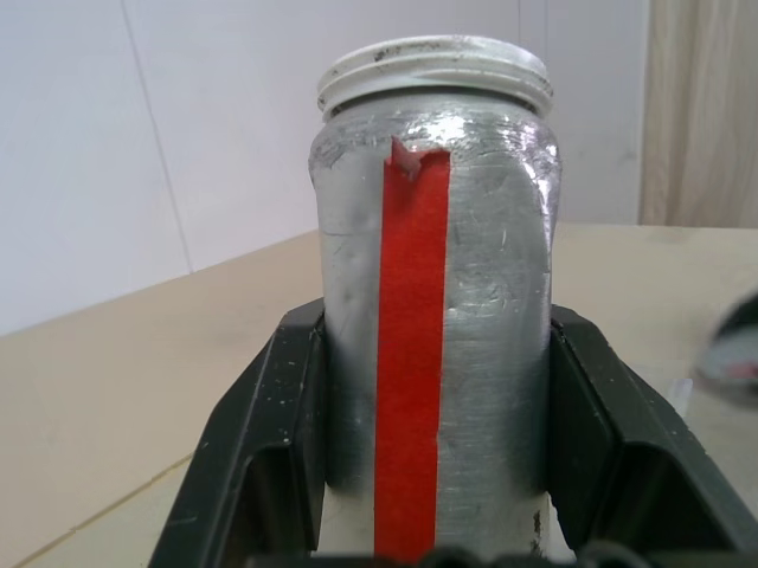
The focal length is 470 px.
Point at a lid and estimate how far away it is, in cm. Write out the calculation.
Location: (471, 62)
Edges: (321, 79), (546, 74)
Apparent span = sqrt((546 - 321)^2 + (79 - 74)^2) = 225 px
Actual span ≈ 3.5 cm
Depth = focal length * actual span / apparent span = 470 * 3.5 / 225 = 7.3 cm
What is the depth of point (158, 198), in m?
0.654
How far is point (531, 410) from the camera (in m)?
0.071
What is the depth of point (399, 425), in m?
0.066
